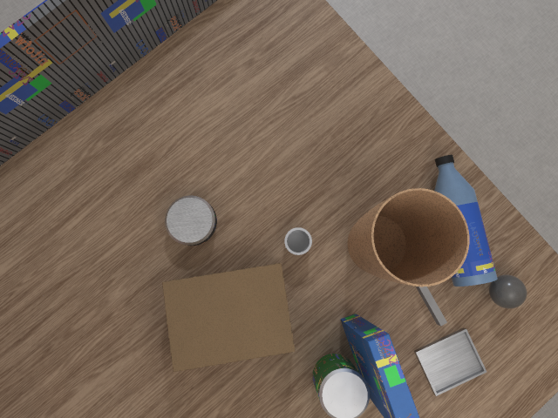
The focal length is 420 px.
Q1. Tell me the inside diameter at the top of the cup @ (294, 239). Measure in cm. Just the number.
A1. 3.8

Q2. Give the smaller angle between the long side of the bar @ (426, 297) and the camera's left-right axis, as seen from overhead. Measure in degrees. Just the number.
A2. 62

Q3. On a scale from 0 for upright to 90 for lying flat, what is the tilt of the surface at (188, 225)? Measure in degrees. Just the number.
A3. 90

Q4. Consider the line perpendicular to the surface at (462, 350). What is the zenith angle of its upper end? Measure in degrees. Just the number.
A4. 0

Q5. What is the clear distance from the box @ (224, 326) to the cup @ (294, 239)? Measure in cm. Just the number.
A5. 2.4

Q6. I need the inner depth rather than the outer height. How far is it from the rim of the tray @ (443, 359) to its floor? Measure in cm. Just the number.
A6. 0.8

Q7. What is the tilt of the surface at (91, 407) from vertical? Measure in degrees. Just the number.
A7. 90

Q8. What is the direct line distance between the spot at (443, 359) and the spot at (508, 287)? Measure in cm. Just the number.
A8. 16.3

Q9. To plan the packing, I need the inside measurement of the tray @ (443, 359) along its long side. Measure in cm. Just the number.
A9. 9.0

